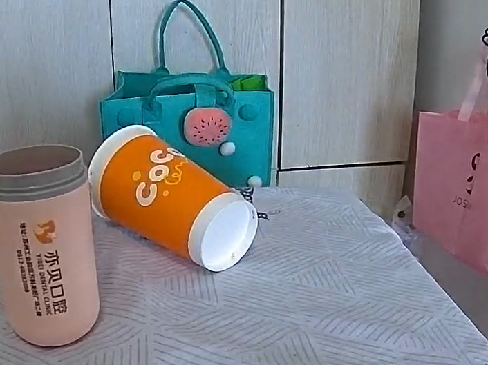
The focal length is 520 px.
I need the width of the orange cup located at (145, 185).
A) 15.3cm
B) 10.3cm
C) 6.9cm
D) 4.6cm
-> C
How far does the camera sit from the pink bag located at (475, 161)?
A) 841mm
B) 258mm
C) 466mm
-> A
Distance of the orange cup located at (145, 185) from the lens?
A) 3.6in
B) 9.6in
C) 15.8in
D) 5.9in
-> C
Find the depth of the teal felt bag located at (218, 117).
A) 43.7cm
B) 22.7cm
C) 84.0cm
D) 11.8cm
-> C
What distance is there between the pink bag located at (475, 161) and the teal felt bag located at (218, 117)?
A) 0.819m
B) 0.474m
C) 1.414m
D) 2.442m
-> B
